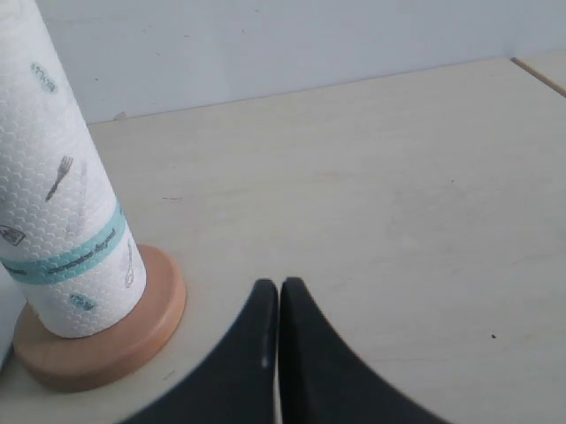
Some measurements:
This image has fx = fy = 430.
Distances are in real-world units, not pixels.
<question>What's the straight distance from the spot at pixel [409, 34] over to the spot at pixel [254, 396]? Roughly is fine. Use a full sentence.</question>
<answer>The spot at pixel [254, 396] lies at a distance from the spot at pixel [409, 34] of about 26 inches.</answer>
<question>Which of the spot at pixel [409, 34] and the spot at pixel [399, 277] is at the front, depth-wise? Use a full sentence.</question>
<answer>Of the spot at pixel [409, 34] and the spot at pixel [399, 277], nearest the camera position is the spot at pixel [399, 277].</answer>
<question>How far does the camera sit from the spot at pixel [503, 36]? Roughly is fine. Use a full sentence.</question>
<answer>The picture puts the spot at pixel [503, 36] at a depth of 25 inches.</answer>
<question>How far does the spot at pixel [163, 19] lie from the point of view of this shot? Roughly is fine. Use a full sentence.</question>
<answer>From where the picture was taken, the spot at pixel [163, 19] is about 24 inches away.</answer>
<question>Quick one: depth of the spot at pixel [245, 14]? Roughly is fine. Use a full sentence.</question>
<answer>The estimated depth of the spot at pixel [245, 14] from the camera is 24 inches.</answer>
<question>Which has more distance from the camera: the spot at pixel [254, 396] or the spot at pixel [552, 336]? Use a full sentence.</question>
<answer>Seen from the camera, of the spot at pixel [552, 336] and the spot at pixel [254, 396] the further one is the spot at pixel [552, 336].</answer>
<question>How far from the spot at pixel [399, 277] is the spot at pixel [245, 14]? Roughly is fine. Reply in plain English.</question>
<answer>Straight-line distance, the spot at pixel [245, 14] to the spot at pixel [399, 277]: 17 inches.</answer>
